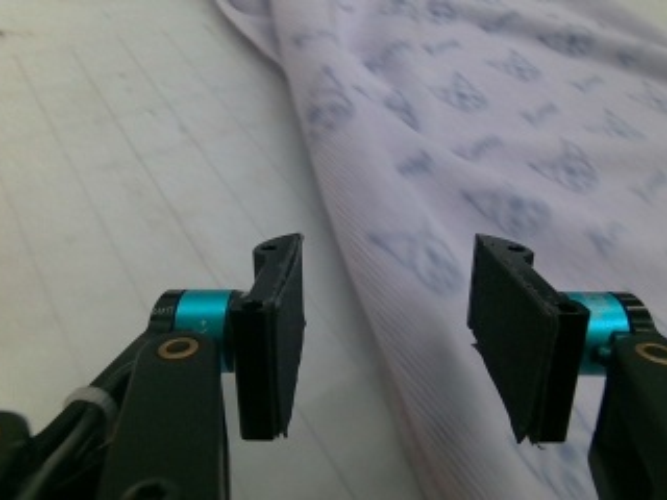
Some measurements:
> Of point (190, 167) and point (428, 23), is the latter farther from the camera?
yes
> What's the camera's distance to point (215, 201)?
5.9 inches from the camera.
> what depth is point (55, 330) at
Point (55, 330) sits about 4.5 inches away.
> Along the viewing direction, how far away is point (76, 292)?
It's roughly 4.8 inches from the lens.
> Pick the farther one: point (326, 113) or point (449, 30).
Point (449, 30) is the farther one.
